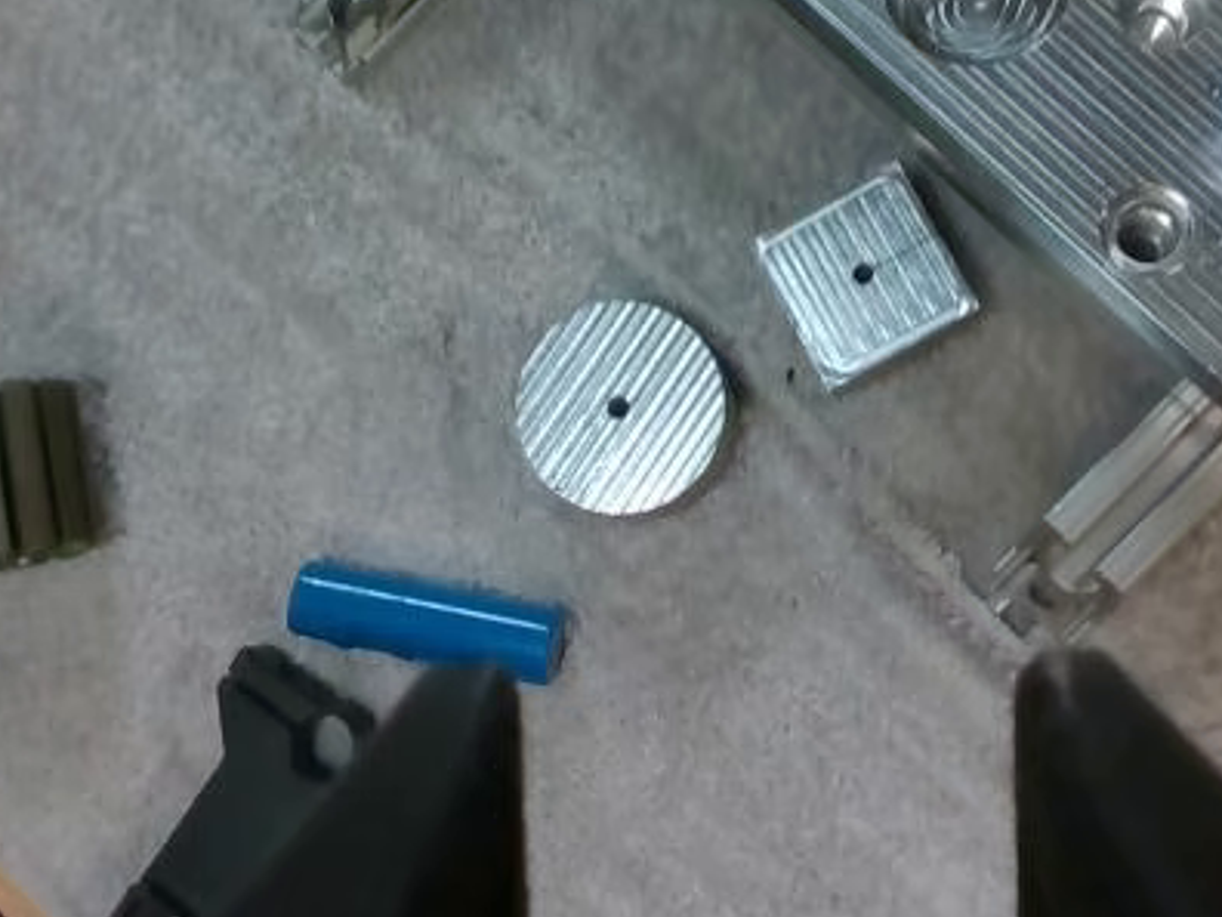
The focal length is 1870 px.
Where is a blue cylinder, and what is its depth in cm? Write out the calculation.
Location: (415, 619)
Endpoints: (292, 595), (562, 647)
Span in the image = sqrt((562 - 292)^2 + (647 - 595)^2) = 275 px
Real span ≈ 6.6 cm
Depth = focal length * real span / span in the image = 1870 * 6.6 / 275 = 44.9 cm
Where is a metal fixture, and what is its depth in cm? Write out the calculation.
Location: (868, 285)
Endpoints: (790, 320), (939, 238)
Span in the image = sqrt((939 - 790)^2 + (320 - 238)^2) = 170 px
Real span ≈ 3.8 cm
Depth = focal length * real span / span in the image = 1870 * 3.8 / 170 = 41.8 cm
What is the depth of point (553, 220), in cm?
46.8
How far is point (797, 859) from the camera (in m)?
0.436
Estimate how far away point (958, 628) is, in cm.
43.8
